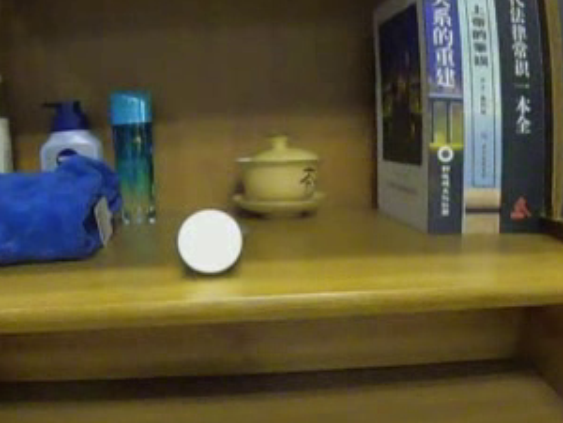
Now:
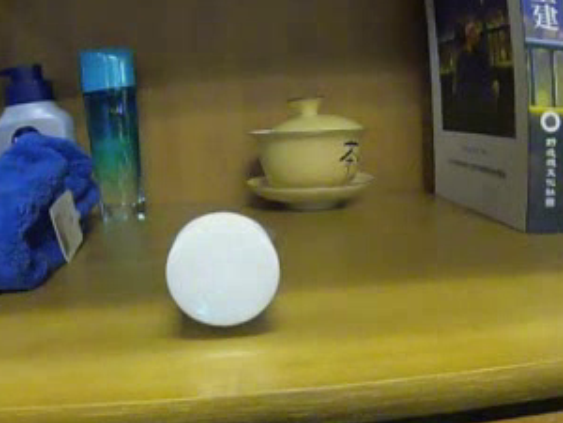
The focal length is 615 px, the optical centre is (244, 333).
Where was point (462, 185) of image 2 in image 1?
[392, 200]
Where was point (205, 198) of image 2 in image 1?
[202, 204]
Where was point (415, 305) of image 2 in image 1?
[324, 268]
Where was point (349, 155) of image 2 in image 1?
[308, 178]
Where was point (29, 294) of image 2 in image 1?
[81, 262]
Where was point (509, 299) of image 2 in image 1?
[384, 266]
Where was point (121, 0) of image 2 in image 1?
[140, 49]
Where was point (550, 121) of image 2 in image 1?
[445, 153]
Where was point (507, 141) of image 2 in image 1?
[417, 168]
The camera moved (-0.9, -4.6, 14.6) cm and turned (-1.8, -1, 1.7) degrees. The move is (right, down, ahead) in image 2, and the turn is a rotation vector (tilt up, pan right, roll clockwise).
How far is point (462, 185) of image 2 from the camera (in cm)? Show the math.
Match in image 1: (392, 200)
Lens distortion: too large to triangulate
Depth by eye ≈ 40.7 cm
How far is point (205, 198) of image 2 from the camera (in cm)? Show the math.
Match in image 1: (202, 204)
Lens distortion: too large to triangulate
Depth by eye ≈ 49.0 cm
